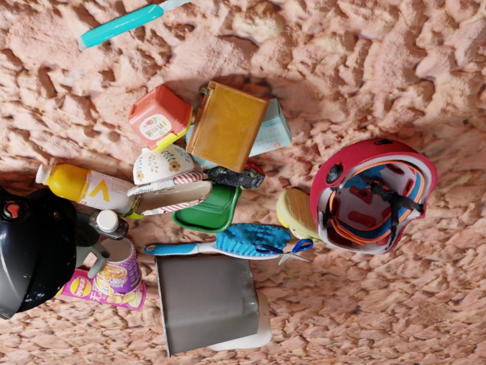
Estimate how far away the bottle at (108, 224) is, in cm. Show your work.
Edges: (93, 212), (125, 237)
Actual span ≈ 7.9 cm
Apparent span = √((125 - 93)² + (237 - 212)²) = 41 px
Focal length ≈ 610 px
Depth = focal length · actual span / apparent span = 610 · 7.9 / 41 = 117.5 cm
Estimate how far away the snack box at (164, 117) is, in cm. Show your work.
Edges: (143, 141), (189, 104)
Actual span ≈ 10.0 cm
Apparent span = √((189 - 143)² + (141 - 104)²) = 59 px
Depth = focal length · actual span / apparent span = 610 · 10.0 / 59 = 103.4 cm
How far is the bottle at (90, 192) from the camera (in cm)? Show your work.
Edges: (37, 172), (133, 201)
Actual span ≈ 19.3 cm
Apparent span = √((133 - 37)² + (201 - 172)²) = 100 px
Depth = focal length · actual span / apparent span = 610 · 19.3 / 100 = 117.7 cm
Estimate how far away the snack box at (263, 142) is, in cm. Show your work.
Edges: (194, 157), (288, 125)
Actual span ≈ 17.6 cm
Apparent span = √((288 - 194)² + (157 - 125)²) = 99 px
Depth = focal length · actual span / apparent span = 610 · 17.6 / 99 = 108.4 cm
